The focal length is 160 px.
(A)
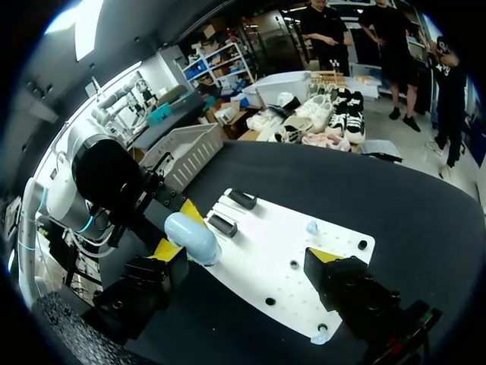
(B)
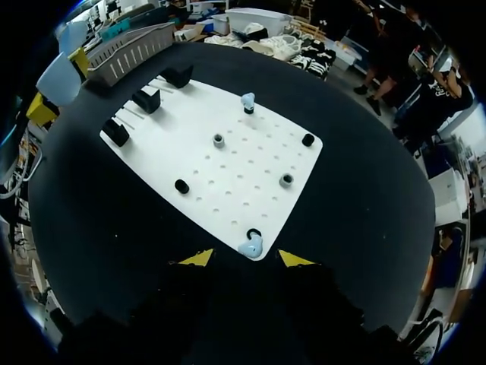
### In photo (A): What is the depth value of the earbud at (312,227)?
about 190 millimetres

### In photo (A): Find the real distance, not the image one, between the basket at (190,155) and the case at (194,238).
about 347 millimetres

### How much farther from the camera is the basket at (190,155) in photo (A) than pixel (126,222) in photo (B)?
275 millimetres

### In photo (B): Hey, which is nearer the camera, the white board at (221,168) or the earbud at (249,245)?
the earbud

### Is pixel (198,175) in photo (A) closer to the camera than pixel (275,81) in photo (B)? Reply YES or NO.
NO

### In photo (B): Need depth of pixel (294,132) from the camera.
about 178 millimetres

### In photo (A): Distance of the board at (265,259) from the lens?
about 221 millimetres

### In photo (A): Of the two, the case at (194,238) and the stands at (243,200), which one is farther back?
the stands

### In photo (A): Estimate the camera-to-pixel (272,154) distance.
about 379 millimetres

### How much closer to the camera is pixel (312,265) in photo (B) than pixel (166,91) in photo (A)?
3319 millimetres

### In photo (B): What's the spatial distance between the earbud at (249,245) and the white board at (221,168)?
about 83 millimetres

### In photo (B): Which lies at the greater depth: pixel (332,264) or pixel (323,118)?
pixel (323,118)

